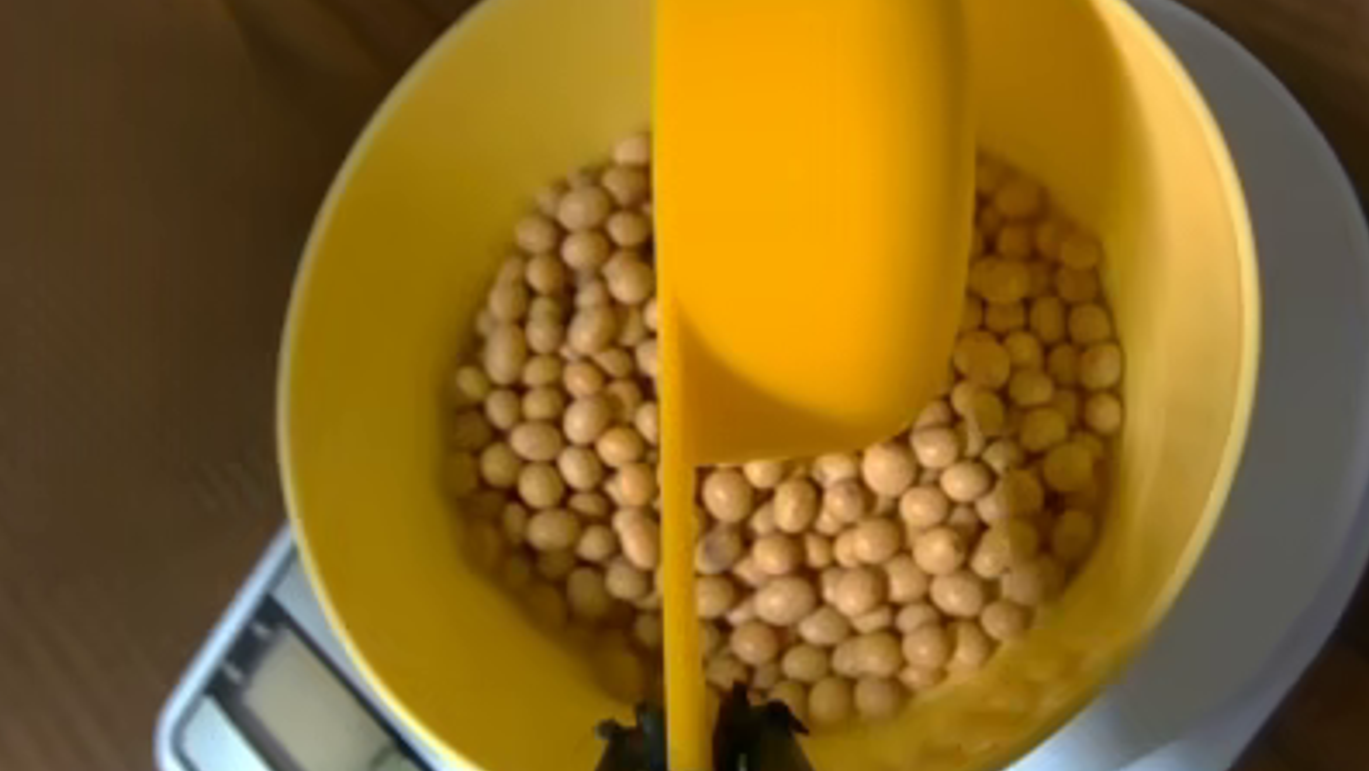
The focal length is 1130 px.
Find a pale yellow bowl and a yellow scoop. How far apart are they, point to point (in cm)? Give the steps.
Pale yellow bowl: at (520, 95), depth ~ 16.3 cm
Yellow scoop: at (810, 70), depth ~ 10.5 cm
Difference in the image plane ~ 3.8 cm
Depth difference = 16.3 - 10.5 = 5.8 cm
Distance = sqrt(difference in the image plane**2 + depth difference**2) = sqrt(3.8**2 + 5.8**2) = 6.9 cm
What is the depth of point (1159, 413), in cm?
13.9
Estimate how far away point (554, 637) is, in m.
0.162
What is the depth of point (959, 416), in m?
0.157
